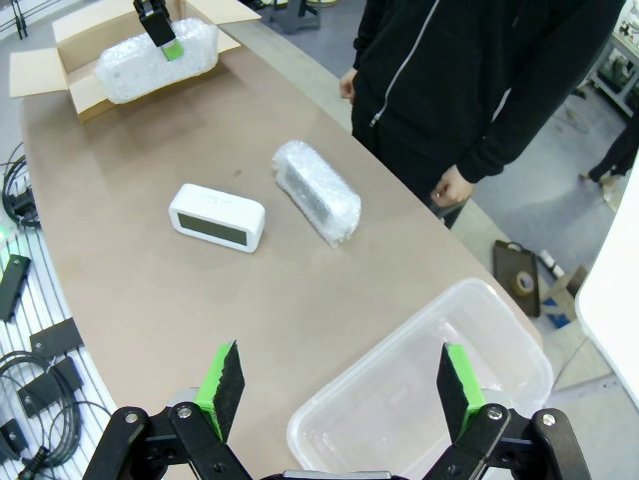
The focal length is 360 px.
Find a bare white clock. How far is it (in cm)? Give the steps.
Location: (217, 217)
Opposite edges: (171, 203), (263, 230)
Apparent size = sqrt((263 - 171)**2 + (230 - 203)**2) = 96 px
Real size ~ 14.0 cm
Distance = focal length * real size / apparent size = 360 * 14.0 / 96 = 52.5 cm
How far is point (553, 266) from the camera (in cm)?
173.9
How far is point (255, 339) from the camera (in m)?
0.485
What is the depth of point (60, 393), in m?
0.494
